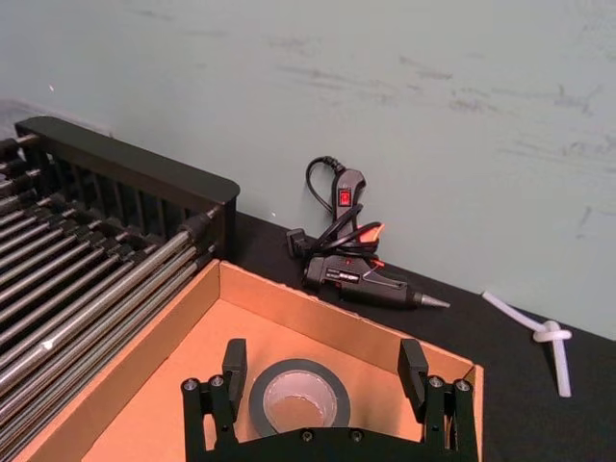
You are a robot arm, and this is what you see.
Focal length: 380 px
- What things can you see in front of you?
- I can see a roll of tape in a cardboard box, a glue gun with its cord, a knotted white strip, and a rack of metal rods with a black end piece.
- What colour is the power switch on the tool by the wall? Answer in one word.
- Red
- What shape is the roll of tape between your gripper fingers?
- Round, like a ring
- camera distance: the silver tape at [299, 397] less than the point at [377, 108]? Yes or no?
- yes
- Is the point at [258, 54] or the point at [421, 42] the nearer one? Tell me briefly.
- The point at [421, 42].
